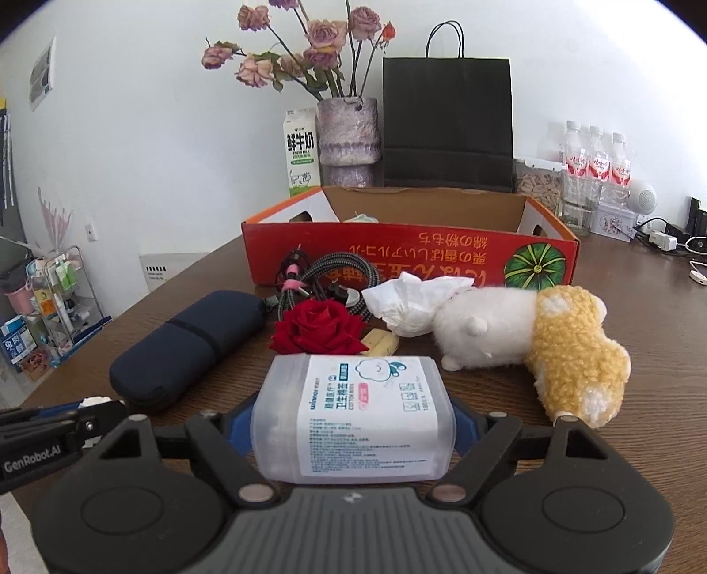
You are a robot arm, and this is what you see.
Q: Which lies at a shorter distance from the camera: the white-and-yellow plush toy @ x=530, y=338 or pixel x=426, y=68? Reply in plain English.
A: The white-and-yellow plush toy @ x=530, y=338 is in front.
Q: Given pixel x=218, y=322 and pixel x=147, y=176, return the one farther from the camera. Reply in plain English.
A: pixel x=147, y=176
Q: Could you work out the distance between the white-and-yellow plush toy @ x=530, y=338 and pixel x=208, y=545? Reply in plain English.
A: 19.3 cm
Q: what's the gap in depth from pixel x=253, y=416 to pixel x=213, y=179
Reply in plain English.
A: Just about 71.9 cm.
